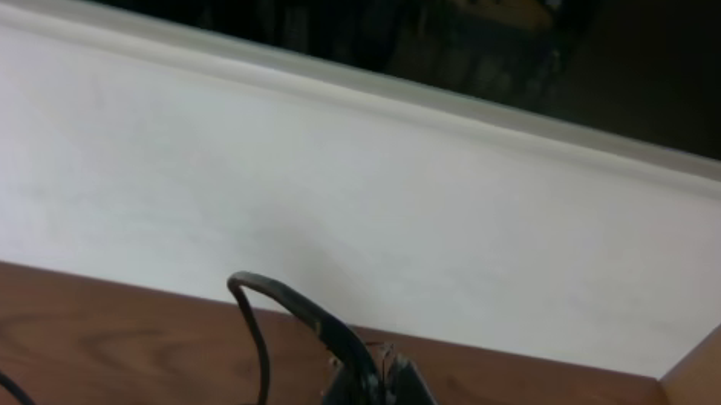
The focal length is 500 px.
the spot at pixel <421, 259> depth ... 0.673m
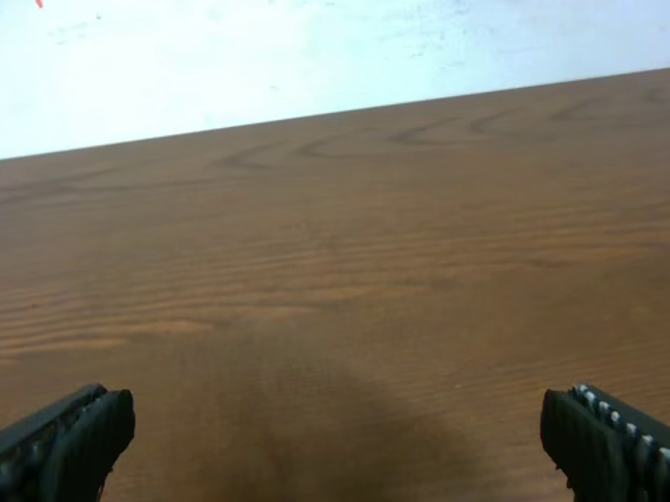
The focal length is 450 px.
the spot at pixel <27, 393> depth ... 0.288m
